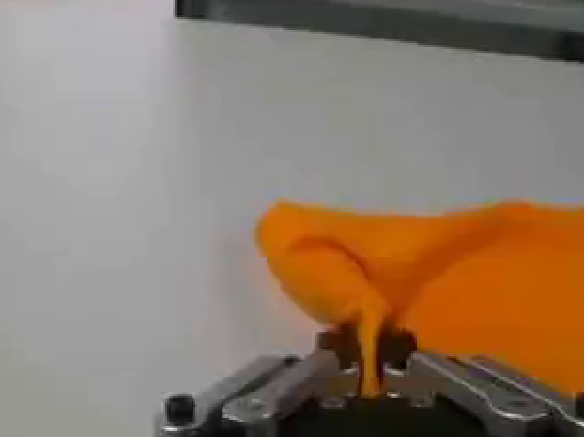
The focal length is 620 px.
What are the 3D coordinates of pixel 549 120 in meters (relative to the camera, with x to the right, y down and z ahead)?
(0.194, -0.074, 0.454)

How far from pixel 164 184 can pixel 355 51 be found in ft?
0.932

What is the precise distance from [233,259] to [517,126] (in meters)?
0.268

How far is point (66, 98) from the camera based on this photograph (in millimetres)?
385

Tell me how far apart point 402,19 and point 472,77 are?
1013mm

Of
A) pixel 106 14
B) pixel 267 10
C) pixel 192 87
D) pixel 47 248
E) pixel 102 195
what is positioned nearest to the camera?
pixel 47 248

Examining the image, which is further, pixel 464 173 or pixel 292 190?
pixel 464 173

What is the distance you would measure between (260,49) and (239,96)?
104 millimetres

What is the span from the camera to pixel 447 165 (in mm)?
368

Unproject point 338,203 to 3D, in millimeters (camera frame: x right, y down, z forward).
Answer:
(24, -8, 316)

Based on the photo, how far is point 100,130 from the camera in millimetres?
354

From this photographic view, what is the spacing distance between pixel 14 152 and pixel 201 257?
0.128 metres

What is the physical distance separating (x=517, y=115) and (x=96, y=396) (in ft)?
1.216

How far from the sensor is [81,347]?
216 mm

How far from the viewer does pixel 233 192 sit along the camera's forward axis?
0.314 m

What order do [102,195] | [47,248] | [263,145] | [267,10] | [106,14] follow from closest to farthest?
[47,248]
[102,195]
[263,145]
[106,14]
[267,10]

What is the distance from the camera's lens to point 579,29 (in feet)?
3.741

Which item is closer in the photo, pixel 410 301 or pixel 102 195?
pixel 410 301

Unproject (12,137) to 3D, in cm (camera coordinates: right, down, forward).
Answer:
(-14.8, -4.3, 33.5)

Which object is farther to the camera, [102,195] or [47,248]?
[102,195]

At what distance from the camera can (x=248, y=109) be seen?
40.5 centimetres

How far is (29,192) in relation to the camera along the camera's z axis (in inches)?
11.51

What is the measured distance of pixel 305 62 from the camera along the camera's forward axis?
49.5cm
